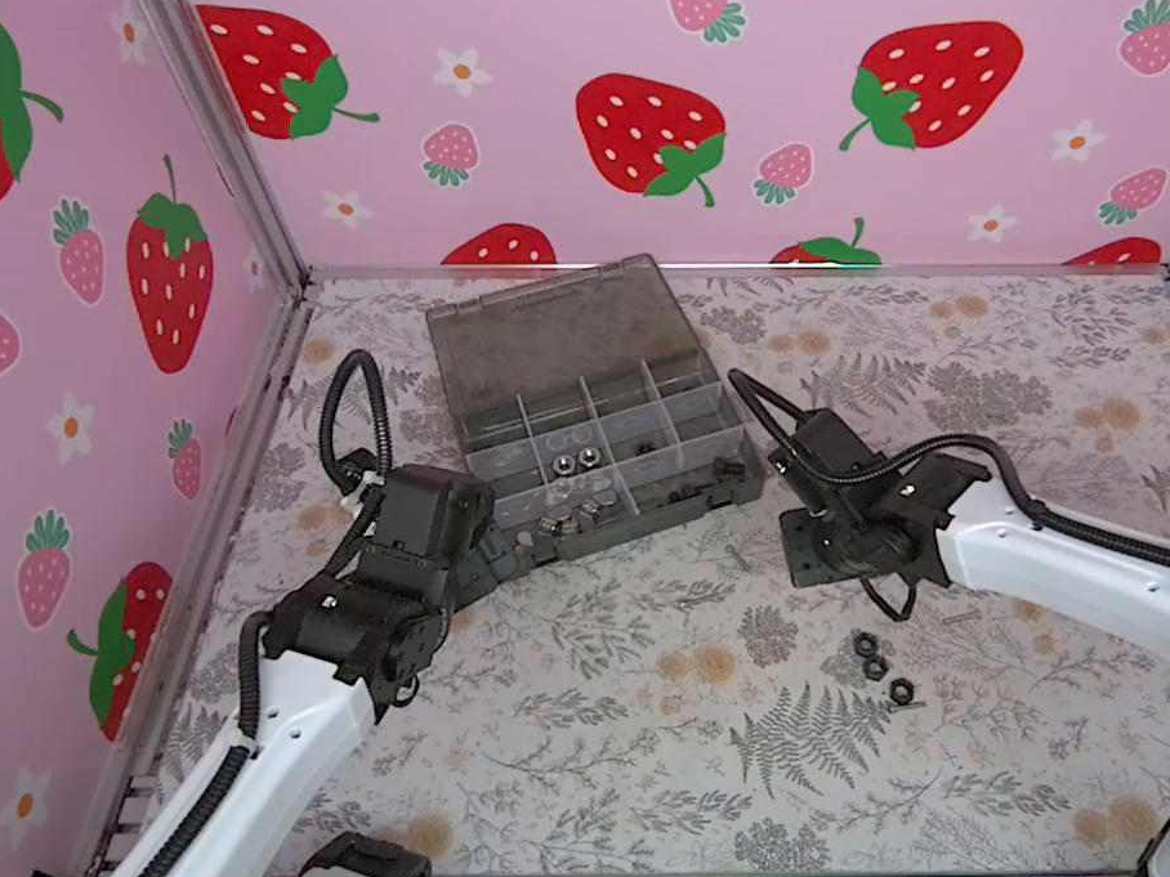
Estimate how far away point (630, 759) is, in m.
0.850
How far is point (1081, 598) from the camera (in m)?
0.539
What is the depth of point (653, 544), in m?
0.989
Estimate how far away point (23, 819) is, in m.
0.776
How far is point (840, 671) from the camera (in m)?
0.901
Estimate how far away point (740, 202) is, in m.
1.193
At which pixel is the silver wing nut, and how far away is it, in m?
(561, 526), 0.982 m
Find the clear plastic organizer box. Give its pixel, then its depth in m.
(597, 412), 1.022 m
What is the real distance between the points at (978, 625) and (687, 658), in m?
0.290
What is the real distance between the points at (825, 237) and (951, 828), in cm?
70.8
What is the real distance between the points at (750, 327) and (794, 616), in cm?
38.3
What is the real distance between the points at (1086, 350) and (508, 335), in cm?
71.6
